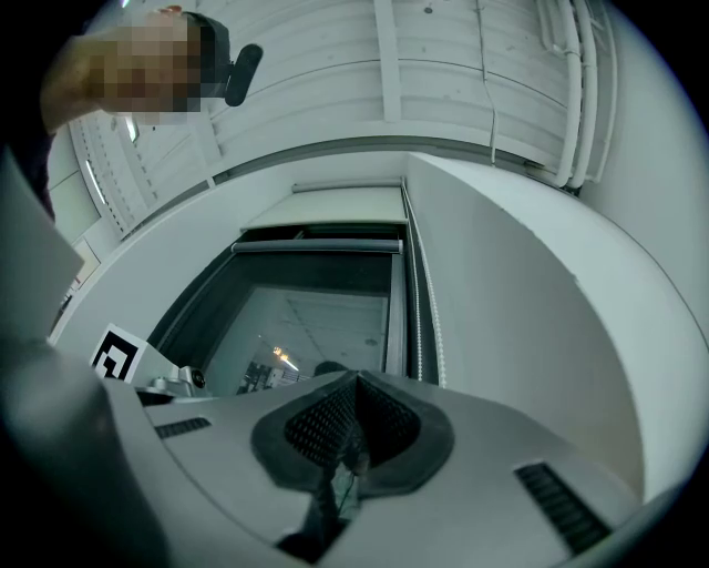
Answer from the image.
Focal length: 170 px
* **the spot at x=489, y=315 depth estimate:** 127 mm
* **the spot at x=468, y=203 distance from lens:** 167 mm
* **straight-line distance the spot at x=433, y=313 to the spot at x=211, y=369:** 513 mm
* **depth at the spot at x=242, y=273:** 537 mm
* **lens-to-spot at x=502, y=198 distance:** 127 mm
